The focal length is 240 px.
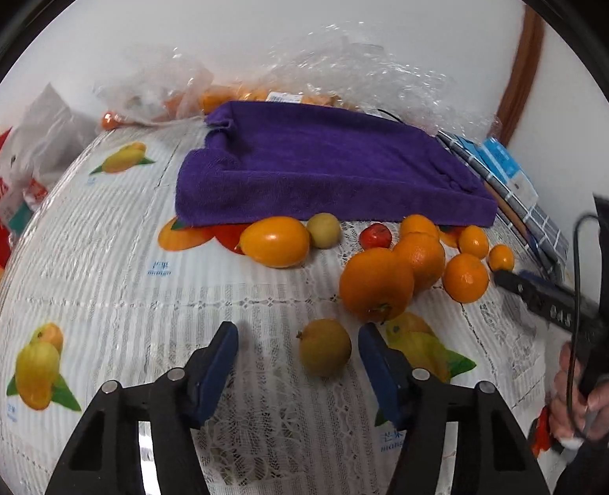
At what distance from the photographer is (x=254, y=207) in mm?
166

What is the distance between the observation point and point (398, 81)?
396mm

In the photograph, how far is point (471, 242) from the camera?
188mm

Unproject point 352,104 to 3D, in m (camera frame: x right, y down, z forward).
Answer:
(0.084, -0.252, 0.366)

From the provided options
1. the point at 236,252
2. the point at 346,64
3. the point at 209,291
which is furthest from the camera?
the point at 346,64

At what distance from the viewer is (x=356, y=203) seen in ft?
0.602

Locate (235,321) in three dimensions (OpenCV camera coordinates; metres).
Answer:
(-0.038, 0.040, 0.124)

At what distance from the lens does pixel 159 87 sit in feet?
0.754

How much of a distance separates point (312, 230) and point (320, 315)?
0.057 meters

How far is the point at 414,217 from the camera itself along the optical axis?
17.9 centimetres

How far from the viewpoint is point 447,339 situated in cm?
13.7

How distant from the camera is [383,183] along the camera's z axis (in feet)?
0.595

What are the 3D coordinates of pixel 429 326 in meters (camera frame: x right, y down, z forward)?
(0.086, 0.052, 0.143)

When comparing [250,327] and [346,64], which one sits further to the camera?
[346,64]

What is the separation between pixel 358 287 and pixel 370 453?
0.291 ft

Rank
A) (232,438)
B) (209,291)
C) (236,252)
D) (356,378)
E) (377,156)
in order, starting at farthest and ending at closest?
1. (377,156)
2. (236,252)
3. (209,291)
4. (356,378)
5. (232,438)

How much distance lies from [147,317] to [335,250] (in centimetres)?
13.2

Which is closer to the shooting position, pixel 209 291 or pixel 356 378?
pixel 356 378

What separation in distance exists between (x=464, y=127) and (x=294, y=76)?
437 mm

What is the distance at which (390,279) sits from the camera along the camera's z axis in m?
0.118

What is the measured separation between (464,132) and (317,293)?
60.2 centimetres

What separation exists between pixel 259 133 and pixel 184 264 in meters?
0.210

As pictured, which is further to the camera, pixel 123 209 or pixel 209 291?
pixel 123 209
